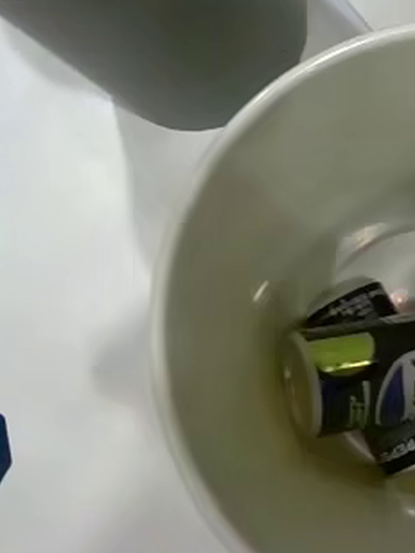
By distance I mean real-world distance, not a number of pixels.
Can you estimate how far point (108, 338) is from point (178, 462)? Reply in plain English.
It comes to 26.4 cm.
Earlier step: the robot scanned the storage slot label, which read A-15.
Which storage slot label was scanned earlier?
A-15
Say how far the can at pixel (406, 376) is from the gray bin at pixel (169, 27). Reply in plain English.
Around 20.5 cm, point to point.
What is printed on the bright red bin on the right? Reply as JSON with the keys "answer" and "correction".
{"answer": null, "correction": "The bin on the right is not bright red; it is a pale off-white or light grey, and no print can be seen on it."}
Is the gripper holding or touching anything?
No held object can be seen in the photo.
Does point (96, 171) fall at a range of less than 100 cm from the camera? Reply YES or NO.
YES.
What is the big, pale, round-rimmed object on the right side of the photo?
It is an open bin or bucket.
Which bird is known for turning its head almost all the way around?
The owl
